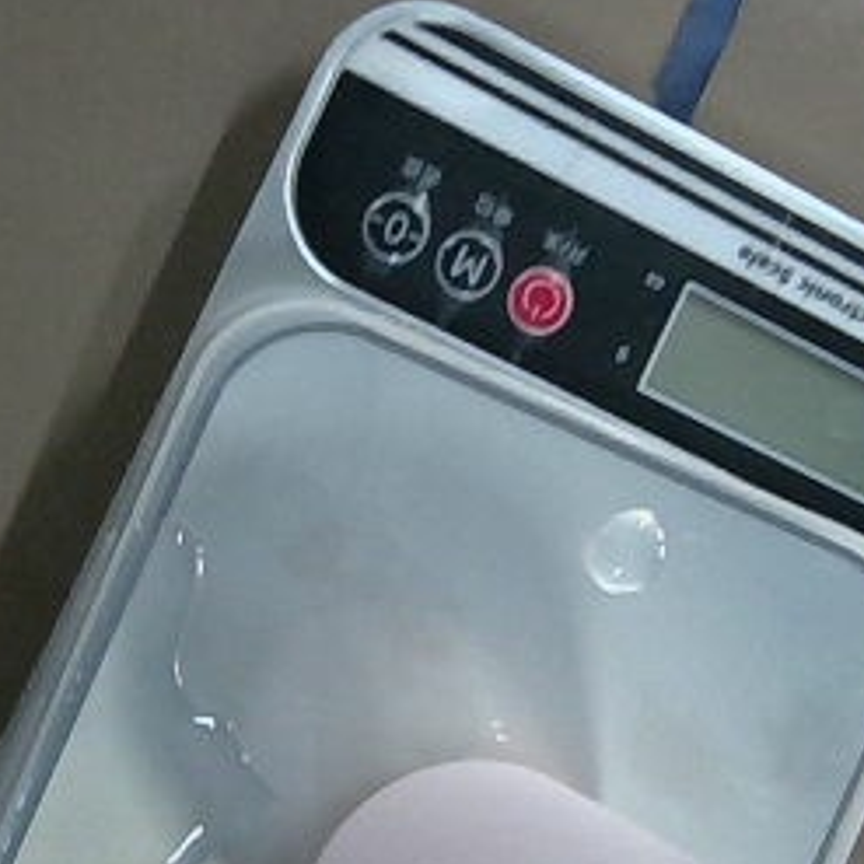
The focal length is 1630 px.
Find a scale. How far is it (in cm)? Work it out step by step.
Pixel: (564, 452)
Endpoints: (114, 515), (843, 855)
Span in pixels = √((843 - 114)² + (855 - 515)²) = 804 px
Physical span ≈ 15.2 cm
Distance = focal length · physical span / span in pixels = 1630 · 15.2 / 804 = 30.8 cm
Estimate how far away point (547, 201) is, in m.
0.29
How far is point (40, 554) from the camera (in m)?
0.29
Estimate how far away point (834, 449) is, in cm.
30.2
